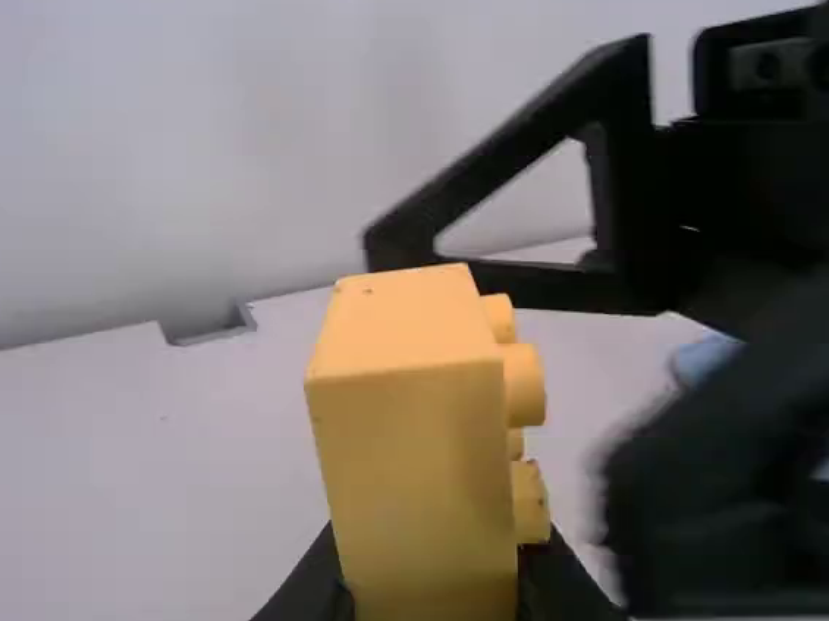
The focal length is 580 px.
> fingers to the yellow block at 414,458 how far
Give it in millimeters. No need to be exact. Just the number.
42
